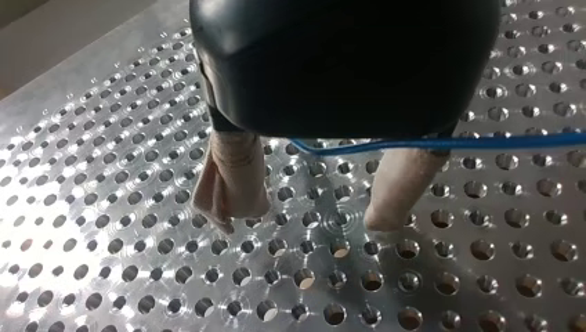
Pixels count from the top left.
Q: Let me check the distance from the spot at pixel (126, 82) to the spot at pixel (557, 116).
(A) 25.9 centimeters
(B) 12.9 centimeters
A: (A)
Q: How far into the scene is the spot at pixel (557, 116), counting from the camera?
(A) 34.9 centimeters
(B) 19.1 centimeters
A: (B)
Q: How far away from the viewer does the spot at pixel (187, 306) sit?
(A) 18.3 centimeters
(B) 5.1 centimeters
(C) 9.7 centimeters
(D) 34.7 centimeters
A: (A)
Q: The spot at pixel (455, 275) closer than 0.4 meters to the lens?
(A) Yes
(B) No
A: (A)
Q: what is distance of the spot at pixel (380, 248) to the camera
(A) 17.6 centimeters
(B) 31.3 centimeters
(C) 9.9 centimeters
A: (A)
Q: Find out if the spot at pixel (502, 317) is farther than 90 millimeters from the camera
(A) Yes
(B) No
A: (A)
